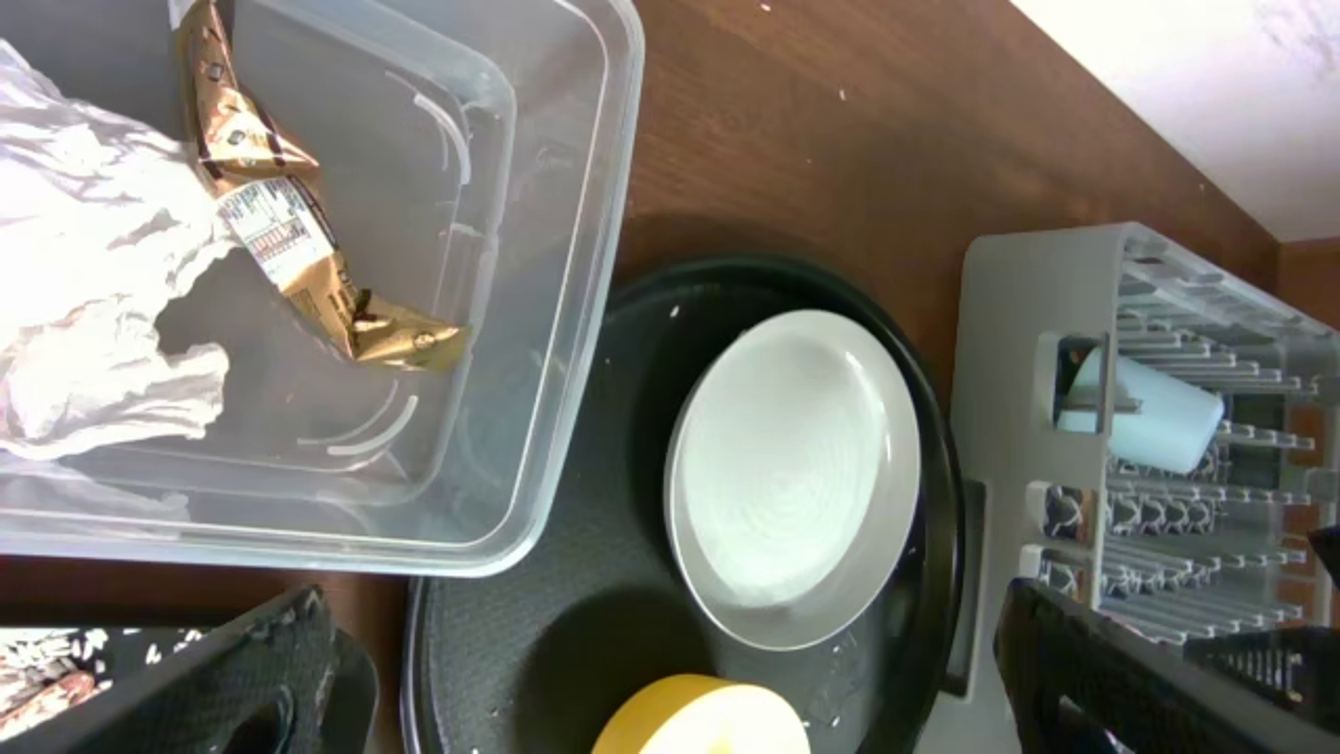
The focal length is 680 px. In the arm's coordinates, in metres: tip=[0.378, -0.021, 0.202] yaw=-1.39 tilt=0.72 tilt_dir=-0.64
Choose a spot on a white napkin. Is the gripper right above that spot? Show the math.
White napkin: pixel (114, 239)
Where the gripper would land: (386, 463)
Gap right in the image: about -0.083 m
Gap up in the image: about 0.075 m
Image right, in the arm's axes = (cos(yaw), sin(yaw)) = (cos(-1.39), sin(-1.39)) = (0.180, -0.984)
Image up, in the arm's axes = (-sin(yaw), cos(yaw)) = (0.984, 0.180)
Move = gap right * image right + gap up * image up = -0.083 * (0.180, -0.984) + 0.075 * (0.984, 0.180) = (0.059, 0.095) m
New position = tip + move = (0.378, -0.021) + (0.059, 0.095) = (0.437, 0.074) m
Distance to move = sqrt(0.059^2 + 0.095^2) = 0.112 m
Lined up (within 0.02 m)? 0.112 >= 0.02, so no
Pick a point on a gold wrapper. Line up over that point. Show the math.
Gold wrapper: pixel (258, 168)
Where the gripper would land: (386, 463)
Gap right in the image: about -0.046 m
Gap up in the image: about 0.101 m
Image right, in the arm's axes = (cos(yaw), sin(yaw)) = (cos(-1.39), sin(-1.39)) = (0.180, -0.984)
Image up, in the arm's axes = (-sin(yaw), cos(yaw)) = (0.984, 0.180)
Move = gap right * image right + gap up * image up = -0.046 * (0.180, -0.984) + 0.101 * (0.984, 0.180) = (0.091, 0.063) m
New position = tip + move = (0.378, -0.021) + (0.091, 0.063) = (0.469, 0.042) m
Distance to move = sqrt(0.091^2 + 0.063^2) = 0.111 m
Lined up before moving (within 0.02 m)? 0.111 >= 0.02, so no
